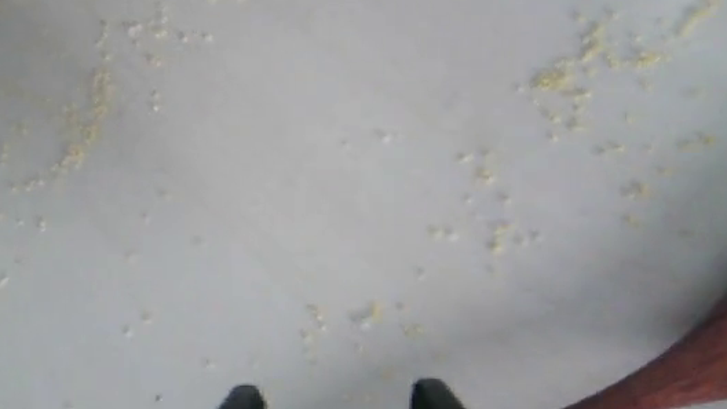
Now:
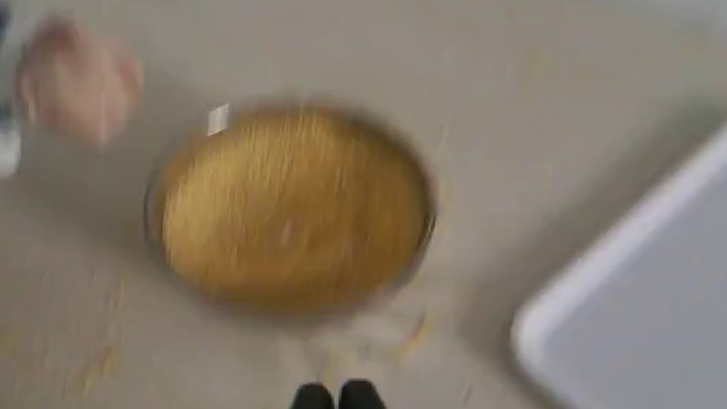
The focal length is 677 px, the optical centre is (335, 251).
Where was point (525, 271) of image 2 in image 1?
out of view
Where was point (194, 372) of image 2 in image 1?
out of view
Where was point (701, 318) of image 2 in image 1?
out of view
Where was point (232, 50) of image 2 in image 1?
out of view
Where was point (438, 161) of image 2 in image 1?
out of view
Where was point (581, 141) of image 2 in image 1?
out of view
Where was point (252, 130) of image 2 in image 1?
out of view
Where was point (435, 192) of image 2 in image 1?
out of view
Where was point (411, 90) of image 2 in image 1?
out of view
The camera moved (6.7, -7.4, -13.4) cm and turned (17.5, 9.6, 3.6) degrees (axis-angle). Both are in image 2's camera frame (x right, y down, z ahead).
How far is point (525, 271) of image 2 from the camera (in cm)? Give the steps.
In image 1: out of view, so can't triangulate
Estimated depth ~ 35.5 cm
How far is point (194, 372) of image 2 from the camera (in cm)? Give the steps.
In image 1: out of view, so can't triangulate
Estimated depth ~ 32.9 cm
